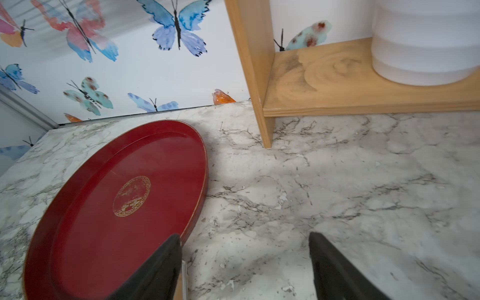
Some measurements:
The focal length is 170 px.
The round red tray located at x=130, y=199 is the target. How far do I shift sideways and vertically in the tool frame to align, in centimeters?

left by 19.3 centimeters and down by 11.4 centimeters

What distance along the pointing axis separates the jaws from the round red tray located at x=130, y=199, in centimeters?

approximately 15.9 centimeters

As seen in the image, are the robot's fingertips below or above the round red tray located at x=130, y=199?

below

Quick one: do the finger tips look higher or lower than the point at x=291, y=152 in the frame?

lower

